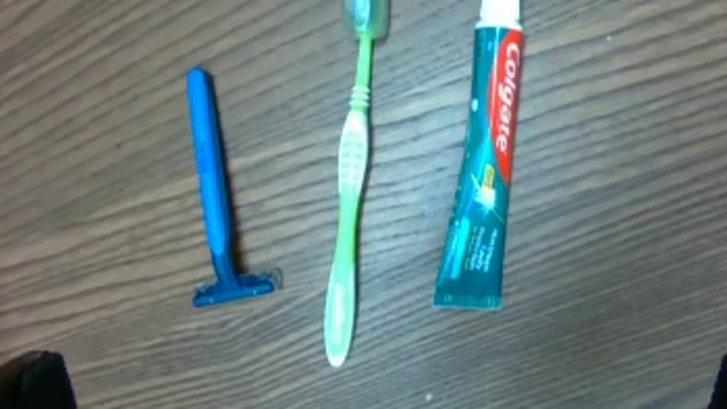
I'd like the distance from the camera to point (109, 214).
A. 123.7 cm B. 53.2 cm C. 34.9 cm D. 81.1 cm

C

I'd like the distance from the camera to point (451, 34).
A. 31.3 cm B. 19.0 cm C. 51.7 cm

A

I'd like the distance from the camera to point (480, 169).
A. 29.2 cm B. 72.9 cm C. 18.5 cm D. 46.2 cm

A

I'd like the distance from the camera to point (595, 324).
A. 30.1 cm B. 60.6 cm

A

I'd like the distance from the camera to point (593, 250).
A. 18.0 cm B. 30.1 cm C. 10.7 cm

B

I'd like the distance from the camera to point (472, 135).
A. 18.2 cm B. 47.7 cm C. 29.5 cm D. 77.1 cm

C

